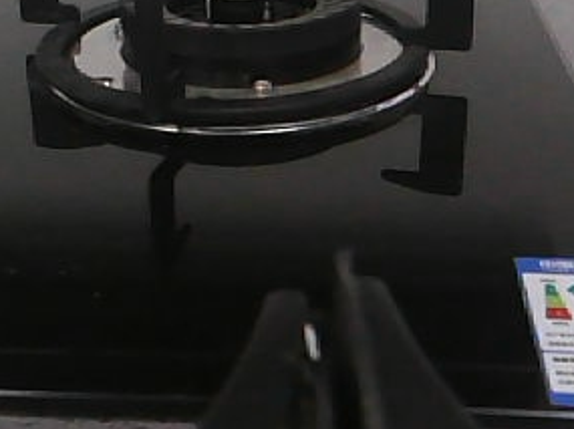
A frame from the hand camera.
distance from camera to point (135, 144) (inches)? Leave out the unit. -> 14.9
Which is the more faraway one, point (371, 361) or point (3, 345)? -> point (3, 345)
For this photo, is point (55, 1) or point (160, 315) closer to the camera? -> point (160, 315)
